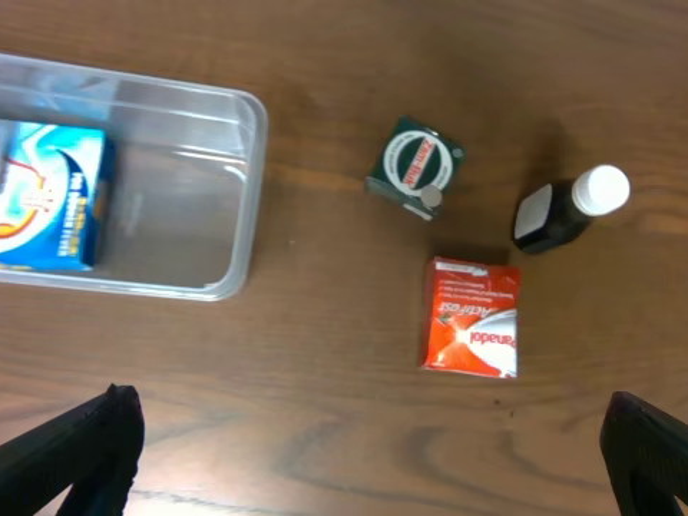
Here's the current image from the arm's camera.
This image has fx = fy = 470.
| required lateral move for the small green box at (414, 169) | right |
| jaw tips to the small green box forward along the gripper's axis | 12 inches |
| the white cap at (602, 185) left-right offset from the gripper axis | right: 6 inches |
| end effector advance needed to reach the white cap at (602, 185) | 9 inches |
